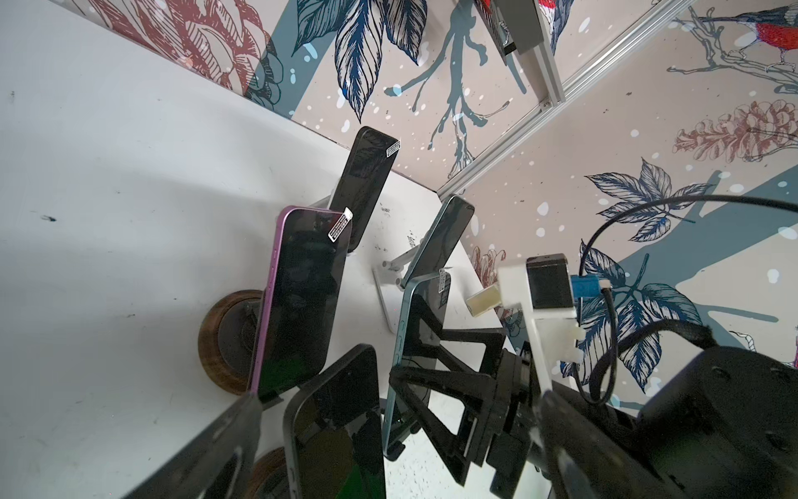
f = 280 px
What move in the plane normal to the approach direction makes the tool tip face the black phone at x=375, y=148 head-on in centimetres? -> 2.3 cm to the left and 3.8 cm up, then it's aligned.
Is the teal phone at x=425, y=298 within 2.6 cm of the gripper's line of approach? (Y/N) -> N
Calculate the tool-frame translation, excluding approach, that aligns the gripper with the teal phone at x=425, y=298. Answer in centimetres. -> The sideways and vertical offset from the gripper's axis to the teal phone at x=425, y=298 is 2.4 cm to the right and 5.6 cm down.
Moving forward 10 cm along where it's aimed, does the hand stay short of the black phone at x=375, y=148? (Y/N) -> Y
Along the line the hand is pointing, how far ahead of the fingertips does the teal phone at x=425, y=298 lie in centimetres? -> 12.7 cm in the pointing direction.
